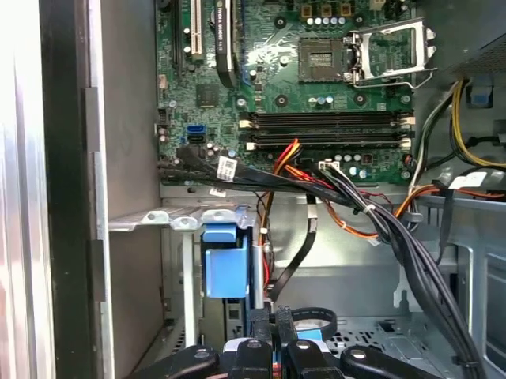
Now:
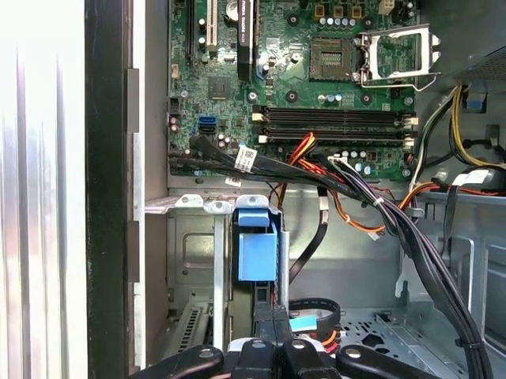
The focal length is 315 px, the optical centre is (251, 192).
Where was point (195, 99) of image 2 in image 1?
[184, 109]
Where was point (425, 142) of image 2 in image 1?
[425, 142]
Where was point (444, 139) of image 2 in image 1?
[446, 138]
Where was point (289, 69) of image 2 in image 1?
[278, 72]
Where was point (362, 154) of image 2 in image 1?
[356, 157]
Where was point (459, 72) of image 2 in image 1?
[456, 66]
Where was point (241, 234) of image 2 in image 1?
[208, 250]
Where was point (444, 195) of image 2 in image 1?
[442, 199]
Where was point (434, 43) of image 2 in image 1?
[429, 37]
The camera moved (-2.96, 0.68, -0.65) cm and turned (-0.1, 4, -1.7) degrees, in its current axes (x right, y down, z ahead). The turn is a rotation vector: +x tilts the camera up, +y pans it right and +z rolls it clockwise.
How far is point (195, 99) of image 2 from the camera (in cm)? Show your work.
Match in image 1: (184, 109)
Lens distortion: small
With the camera's turn undone = (184, 109) rotated by (0.1, -4, 1.7) degrees = (163, 105)
Shift in x = 163 − 195 = -32 px
Pixels from centre = 163 − 251 = -88 px
Depth = (focal length × move right − pixels from centre × move ahead) / shift = (315 × (-2.96) − (-88) × (-0.65)) / (-32) = (-932.4 − 57.2) / (-32) = -989.6 / (-32) = 30.9 cm
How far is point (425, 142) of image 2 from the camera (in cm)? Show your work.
Match in image 1: (425, 142)
Lens distortion: small
With the camera's turn undone = (425, 142) rotated by (0.1, -4, 1.7) degrees = (399, 148)
Shift in x = 399 − 425 = -26 px
Pixels from centre = 399 − 251 = 148 px
Depth = (focal length × move right − pixels from centre × move ahead) / shift = (315 × (-2.96) − 148 × (-0.65)) / (-26) = (-932.4 − (-96.2)) / (-26) = -836.2 / (-26) = 32.2 cm
